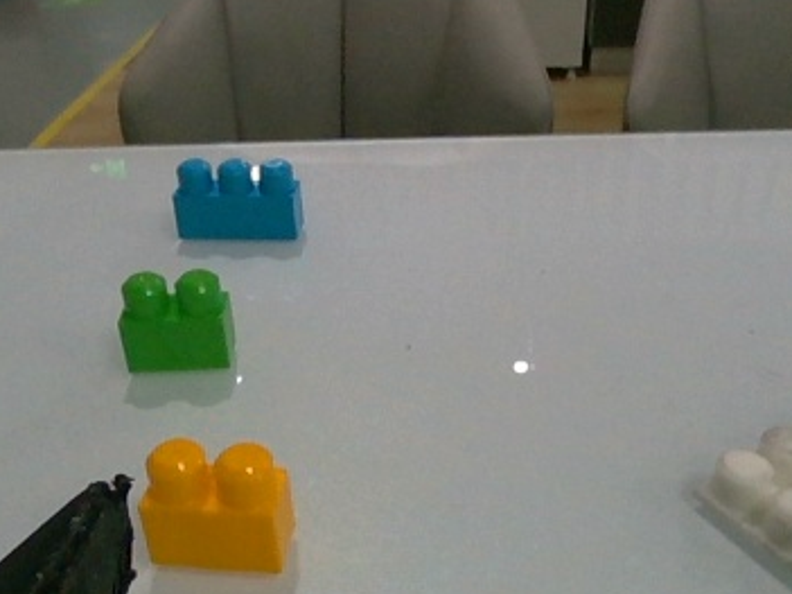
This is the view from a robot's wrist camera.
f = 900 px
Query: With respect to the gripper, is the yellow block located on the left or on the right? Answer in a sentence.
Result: The answer is left.
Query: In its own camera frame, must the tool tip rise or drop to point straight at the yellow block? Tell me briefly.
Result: Down, as the camera sees it.
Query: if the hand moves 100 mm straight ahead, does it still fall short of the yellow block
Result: Yep
